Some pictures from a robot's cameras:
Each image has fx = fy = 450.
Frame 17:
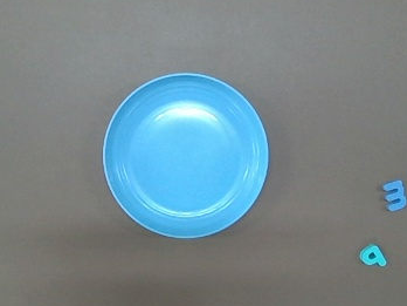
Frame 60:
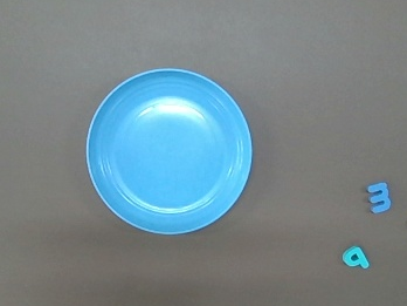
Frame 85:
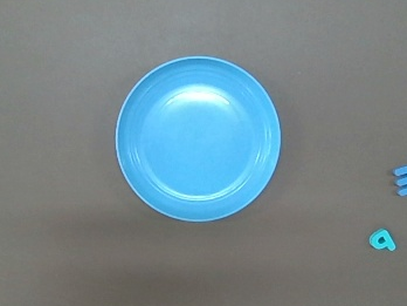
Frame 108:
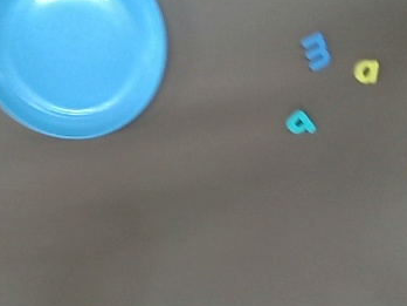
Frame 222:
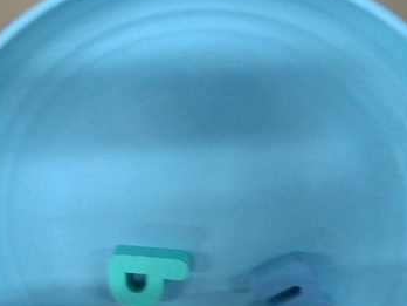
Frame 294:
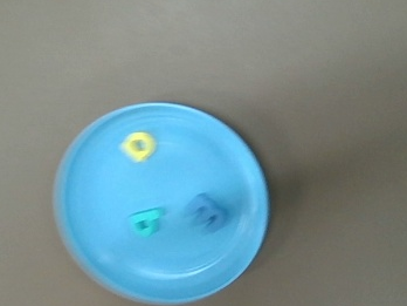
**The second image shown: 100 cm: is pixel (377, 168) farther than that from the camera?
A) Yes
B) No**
B

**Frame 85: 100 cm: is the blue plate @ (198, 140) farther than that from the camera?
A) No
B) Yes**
A

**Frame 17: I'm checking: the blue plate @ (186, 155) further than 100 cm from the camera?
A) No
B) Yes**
A

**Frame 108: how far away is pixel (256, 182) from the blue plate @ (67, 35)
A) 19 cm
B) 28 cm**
B

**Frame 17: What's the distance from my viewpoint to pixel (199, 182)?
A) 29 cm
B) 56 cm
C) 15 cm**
B

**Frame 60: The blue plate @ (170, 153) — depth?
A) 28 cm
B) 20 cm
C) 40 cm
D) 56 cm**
D

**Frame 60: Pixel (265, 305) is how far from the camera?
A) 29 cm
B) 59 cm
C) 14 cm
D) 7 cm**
B

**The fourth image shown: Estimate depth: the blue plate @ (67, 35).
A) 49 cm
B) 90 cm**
A

